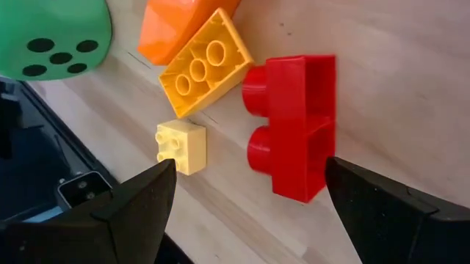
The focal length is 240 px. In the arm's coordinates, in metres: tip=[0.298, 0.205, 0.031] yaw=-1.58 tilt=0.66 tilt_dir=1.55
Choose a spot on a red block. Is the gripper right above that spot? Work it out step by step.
Red block: at (289, 86)
Where the gripper would land: (267, 165)
Offset right in the image ~ 0.008 m
Offset up in the image ~ 0.038 m
Image right, in the arm's axes = (cos(yaw), sin(yaw)) = (cos(-1.58), sin(-1.58)) = (-0.009, -1.000)
Image up, in the arm's axes = (-sin(yaw), cos(yaw)) = (1.000, -0.009)
Move = offset right * image right + offset up * image up = 0.008 * (-0.009, -1.000) + 0.038 * (1.000, -0.009) = (0.038, -0.008) m
Target = tip + move = (0.298, 0.205) + (0.038, -0.008) = (0.336, 0.197) m
Length of the move = sqrt(0.038**2 + (-0.008)**2) = 0.039 m
Lined up (within 0.02 m)? 0.039 >= 0.02, so no
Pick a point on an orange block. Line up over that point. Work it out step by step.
Orange block: at (175, 17)
Where the gripper would land: (267, 165)
Offset right in the image ~ -0.060 m
Offset up in the image ~ 0.067 m
Image right, in the arm's axes = (cos(yaw), sin(yaw)) = (cos(-1.58), sin(-1.58)) = (-0.009, -1.000)
Image up, in the arm's axes = (-sin(yaw), cos(yaw)) = (1.000, -0.009)
Move = offset right * image right + offset up * image up = -0.060 * (-0.009, -1.000) + 0.067 * (1.000, -0.009) = (0.068, 0.059) m
Target = tip + move = (0.298, 0.205) + (0.068, 0.059) = (0.366, 0.264) m
Length of the move = sqrt(0.068**2 + 0.059**2) = 0.090 m
Already lined up (within 0.02 m)? 0.090 >= 0.02, so no
